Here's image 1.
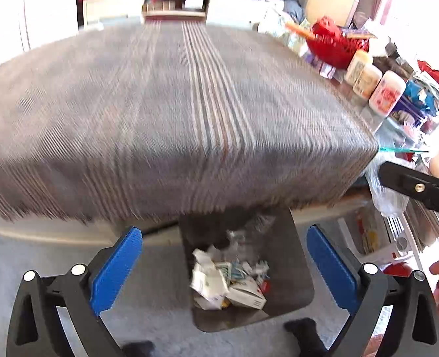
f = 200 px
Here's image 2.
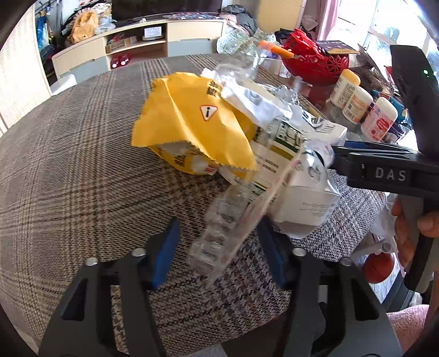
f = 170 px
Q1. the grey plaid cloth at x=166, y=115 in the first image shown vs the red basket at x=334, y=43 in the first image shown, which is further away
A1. red basket

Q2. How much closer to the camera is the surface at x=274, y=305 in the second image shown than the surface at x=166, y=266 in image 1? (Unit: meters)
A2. 0.35

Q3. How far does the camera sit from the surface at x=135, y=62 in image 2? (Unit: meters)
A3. 1.06

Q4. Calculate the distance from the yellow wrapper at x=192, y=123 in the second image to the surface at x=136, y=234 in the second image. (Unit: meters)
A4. 0.10

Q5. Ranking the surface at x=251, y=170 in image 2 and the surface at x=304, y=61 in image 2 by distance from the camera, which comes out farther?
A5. surface at x=304, y=61 in image 2

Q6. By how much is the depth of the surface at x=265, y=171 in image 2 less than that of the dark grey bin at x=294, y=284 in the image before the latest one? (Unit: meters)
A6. 0.18

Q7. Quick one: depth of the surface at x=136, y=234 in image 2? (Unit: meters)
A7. 0.12

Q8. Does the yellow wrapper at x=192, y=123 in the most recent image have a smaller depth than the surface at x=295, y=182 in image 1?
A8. yep

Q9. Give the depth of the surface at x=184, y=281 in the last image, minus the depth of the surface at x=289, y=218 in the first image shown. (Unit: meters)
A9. -0.23

